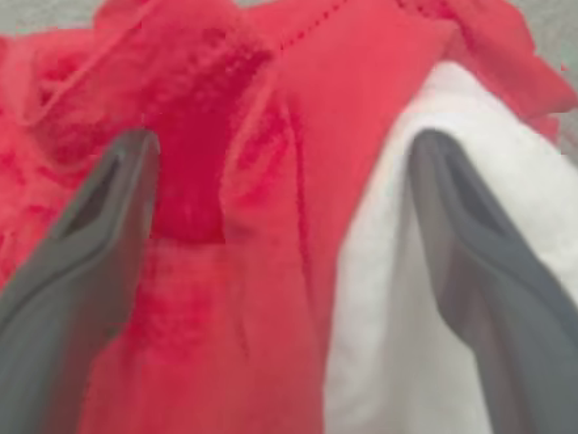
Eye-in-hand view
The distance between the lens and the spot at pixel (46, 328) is 7.4 centimetres.
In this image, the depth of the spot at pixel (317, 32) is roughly 12.5 centimetres.
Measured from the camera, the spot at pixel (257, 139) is 11.5 centimetres away.
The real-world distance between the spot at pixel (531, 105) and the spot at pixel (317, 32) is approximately 6.2 centimetres.
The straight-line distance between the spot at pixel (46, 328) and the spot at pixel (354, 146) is 5.9 centimetres.
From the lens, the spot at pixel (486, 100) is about 12.2 centimetres away.
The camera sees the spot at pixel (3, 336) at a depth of 7.3 centimetres.
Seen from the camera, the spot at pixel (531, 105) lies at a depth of 15.5 centimetres.
